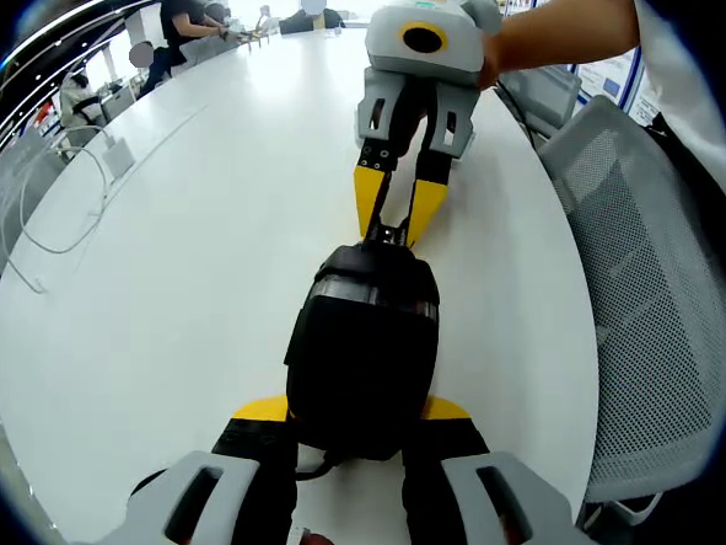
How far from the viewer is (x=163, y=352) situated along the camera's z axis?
5.59 inches

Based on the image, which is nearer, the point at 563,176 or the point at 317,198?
the point at 317,198

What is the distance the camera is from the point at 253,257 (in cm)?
18.6

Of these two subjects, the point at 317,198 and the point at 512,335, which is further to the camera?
the point at 317,198

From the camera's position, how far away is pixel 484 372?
0.15 meters

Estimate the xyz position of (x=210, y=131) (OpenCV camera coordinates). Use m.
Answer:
(-0.229, -0.216, 0.303)

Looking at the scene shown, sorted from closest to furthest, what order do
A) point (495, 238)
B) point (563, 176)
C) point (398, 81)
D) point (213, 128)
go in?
point (398, 81)
point (495, 238)
point (563, 176)
point (213, 128)

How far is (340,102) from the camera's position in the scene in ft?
1.11

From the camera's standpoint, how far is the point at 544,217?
0.748ft

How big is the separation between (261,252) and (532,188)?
29.9cm

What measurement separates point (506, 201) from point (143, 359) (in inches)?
14.13

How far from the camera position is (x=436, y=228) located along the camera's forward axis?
8.20 inches

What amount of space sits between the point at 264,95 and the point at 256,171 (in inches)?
10.21

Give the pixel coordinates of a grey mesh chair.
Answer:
(661,287)

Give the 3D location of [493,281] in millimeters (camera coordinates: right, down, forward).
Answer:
(102, 6, 186)

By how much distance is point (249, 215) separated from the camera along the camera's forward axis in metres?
0.21

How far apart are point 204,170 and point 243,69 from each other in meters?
0.56

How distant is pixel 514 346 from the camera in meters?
0.16
